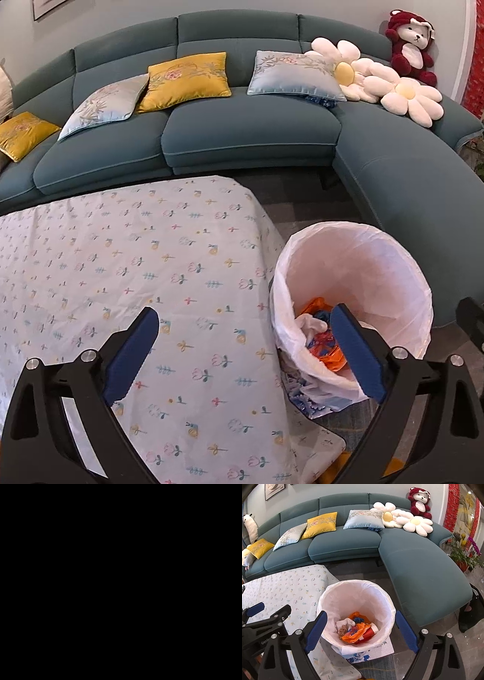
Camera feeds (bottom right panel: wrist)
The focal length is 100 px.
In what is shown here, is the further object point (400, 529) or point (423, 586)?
point (400, 529)

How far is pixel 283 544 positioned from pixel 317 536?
45.0 centimetres

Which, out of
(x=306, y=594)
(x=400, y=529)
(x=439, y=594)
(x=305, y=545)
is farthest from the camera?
(x=400, y=529)

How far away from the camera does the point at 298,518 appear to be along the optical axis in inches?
38.15

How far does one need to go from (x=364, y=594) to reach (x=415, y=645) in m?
0.344

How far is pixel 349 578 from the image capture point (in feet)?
3.357

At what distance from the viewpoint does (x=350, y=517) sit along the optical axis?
95.4 cm

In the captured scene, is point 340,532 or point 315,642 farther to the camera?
point 340,532

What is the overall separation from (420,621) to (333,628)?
0.389 m

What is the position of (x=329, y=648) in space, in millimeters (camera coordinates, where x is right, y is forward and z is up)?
(-121, 282, -245)

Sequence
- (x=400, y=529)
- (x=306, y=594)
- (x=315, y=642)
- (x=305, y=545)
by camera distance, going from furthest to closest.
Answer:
(x=400, y=529) > (x=305, y=545) > (x=306, y=594) > (x=315, y=642)

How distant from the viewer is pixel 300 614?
29.1 cm

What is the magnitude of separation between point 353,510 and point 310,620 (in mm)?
1287

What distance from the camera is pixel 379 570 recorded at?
110.6cm

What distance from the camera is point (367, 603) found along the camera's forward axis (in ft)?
1.433

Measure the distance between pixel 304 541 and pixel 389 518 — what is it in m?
1.099

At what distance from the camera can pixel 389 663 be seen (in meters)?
0.481

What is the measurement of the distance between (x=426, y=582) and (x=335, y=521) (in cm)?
108.8

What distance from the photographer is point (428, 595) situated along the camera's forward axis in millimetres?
419

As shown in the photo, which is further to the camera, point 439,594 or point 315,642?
point 439,594

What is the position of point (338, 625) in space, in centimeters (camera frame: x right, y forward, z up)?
(-10.8, 39.9, -19.7)

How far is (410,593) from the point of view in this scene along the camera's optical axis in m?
0.454

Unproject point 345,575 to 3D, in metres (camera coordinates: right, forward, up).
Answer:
(-0.192, 1.050, 0.068)
